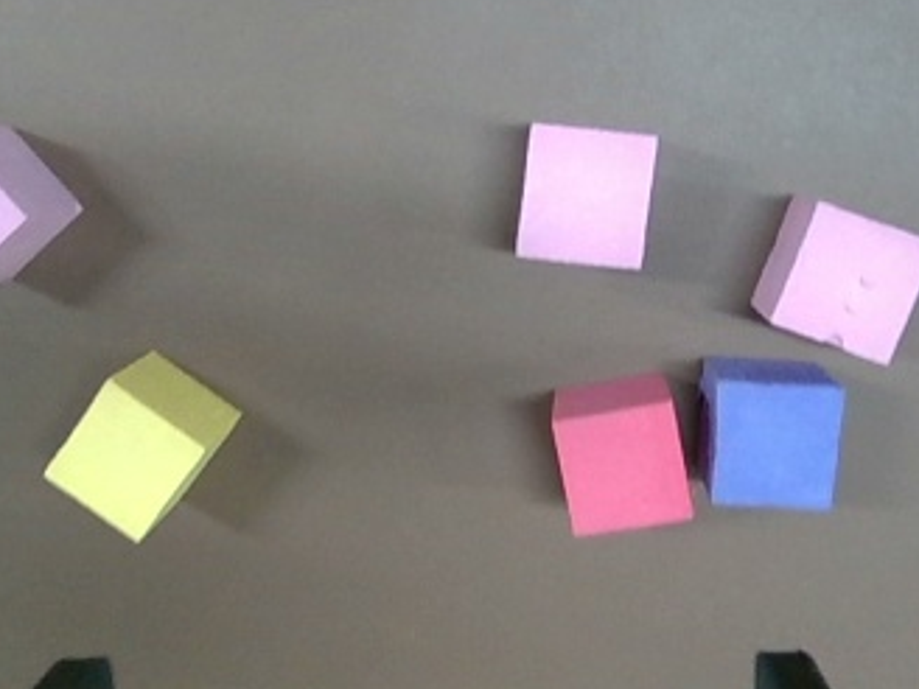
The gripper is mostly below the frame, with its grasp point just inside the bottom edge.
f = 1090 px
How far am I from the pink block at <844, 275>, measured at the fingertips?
Approximately 38.3 cm.
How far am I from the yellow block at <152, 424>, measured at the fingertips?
Approximately 40.3 cm.
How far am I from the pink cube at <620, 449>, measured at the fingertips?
Approximately 36.5 cm.
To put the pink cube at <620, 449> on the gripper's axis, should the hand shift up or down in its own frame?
Down.
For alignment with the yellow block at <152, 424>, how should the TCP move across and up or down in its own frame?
Left by 16.2 cm / down by 5.7 cm.
